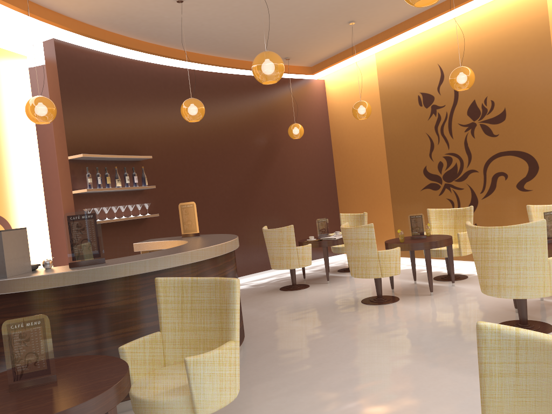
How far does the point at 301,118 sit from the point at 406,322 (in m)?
5.66

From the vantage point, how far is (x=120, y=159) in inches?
270

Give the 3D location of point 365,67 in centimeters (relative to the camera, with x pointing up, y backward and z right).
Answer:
(264, -903, 169)

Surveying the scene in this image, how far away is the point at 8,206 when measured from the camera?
609 centimetres

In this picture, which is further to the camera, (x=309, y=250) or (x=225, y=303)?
(x=309, y=250)

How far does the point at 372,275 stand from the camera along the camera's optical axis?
5.75 metres

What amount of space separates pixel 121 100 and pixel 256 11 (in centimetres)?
235

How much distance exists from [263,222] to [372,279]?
97.3 inches

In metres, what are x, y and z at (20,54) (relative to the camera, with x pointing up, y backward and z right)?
(2.09, -6.55, -3.50)

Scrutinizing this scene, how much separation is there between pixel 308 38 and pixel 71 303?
602cm

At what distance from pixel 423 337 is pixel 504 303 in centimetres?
141

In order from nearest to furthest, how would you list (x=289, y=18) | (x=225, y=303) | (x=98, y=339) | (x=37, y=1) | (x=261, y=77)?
(x=225, y=303)
(x=98, y=339)
(x=261, y=77)
(x=37, y=1)
(x=289, y=18)

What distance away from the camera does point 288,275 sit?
8774mm

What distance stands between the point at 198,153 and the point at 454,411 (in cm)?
614

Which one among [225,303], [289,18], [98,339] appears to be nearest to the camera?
[225,303]

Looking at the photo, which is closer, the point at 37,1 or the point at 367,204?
the point at 37,1

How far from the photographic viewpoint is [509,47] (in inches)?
262

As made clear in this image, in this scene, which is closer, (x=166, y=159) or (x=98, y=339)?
(x=98, y=339)

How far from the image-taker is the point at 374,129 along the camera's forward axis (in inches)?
354

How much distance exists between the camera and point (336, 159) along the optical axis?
395 inches

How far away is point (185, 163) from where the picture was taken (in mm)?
7959

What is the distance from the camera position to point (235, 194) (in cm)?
867

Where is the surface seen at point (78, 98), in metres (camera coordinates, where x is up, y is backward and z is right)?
(1.45, -6.39, -2.64)
